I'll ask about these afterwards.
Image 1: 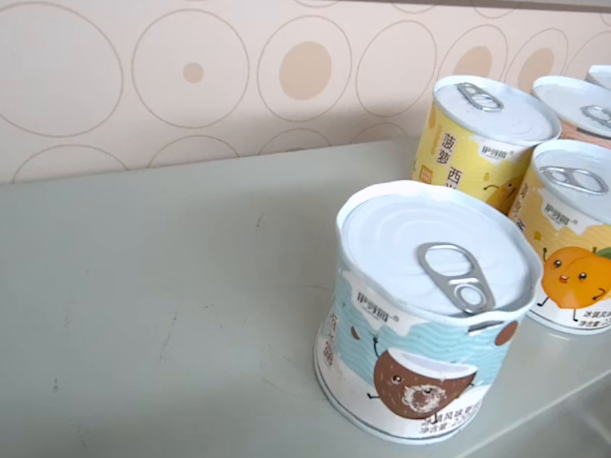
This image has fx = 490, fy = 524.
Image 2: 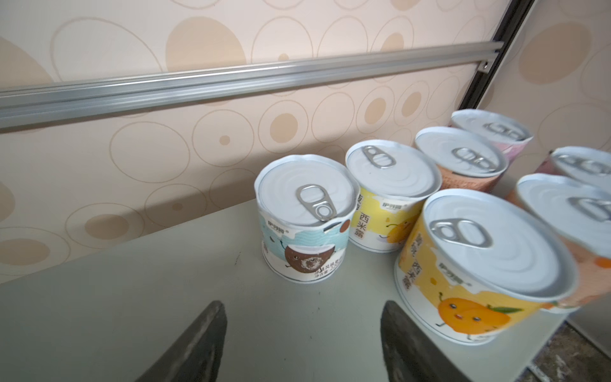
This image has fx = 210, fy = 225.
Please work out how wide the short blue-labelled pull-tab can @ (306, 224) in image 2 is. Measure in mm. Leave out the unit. 60
